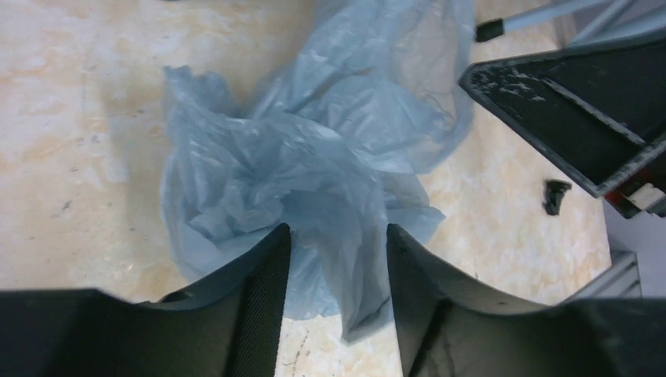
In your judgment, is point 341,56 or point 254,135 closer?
point 254,135

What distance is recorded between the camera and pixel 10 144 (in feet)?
0.56

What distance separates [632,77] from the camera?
13.0 cm

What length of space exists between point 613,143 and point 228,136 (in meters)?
0.16

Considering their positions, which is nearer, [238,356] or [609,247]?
[238,356]

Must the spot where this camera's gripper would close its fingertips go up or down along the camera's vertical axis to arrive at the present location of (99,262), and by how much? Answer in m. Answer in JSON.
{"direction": "down", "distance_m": 0.022}

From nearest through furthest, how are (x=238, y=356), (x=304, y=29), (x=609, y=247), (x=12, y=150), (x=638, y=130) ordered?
(x=238, y=356) → (x=638, y=130) → (x=12, y=150) → (x=304, y=29) → (x=609, y=247)

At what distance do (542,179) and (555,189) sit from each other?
0.79 inches

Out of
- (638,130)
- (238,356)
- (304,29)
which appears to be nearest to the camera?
(238,356)

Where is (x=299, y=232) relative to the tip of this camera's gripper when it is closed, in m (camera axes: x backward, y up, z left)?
(-0.009, -0.001, 0.018)

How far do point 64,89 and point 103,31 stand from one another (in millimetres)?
39

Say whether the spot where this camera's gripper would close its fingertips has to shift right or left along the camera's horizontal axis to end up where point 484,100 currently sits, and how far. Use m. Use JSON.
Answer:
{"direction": "right", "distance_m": 0.069}

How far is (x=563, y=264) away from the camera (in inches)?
16.62

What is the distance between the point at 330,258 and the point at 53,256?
147 mm

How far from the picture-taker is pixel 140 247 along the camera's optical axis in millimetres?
196

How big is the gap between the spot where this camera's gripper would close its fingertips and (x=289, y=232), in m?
0.02

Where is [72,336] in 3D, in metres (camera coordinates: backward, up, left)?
(-0.032, -0.014, 0.025)

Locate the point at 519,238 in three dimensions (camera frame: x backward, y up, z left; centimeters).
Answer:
(-37.9, -5.6, -20.3)

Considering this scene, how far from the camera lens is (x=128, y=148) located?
19.5cm

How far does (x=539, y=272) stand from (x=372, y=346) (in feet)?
0.79

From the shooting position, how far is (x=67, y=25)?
18.3 centimetres

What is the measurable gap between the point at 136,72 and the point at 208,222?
0.12 meters

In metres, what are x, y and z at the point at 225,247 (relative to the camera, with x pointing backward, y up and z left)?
(-0.151, -0.026, 0.050)

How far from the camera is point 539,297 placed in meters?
0.39

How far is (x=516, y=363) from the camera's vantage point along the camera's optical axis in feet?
0.15

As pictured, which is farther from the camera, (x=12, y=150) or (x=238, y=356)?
(x=12, y=150)

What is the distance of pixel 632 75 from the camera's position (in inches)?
5.13
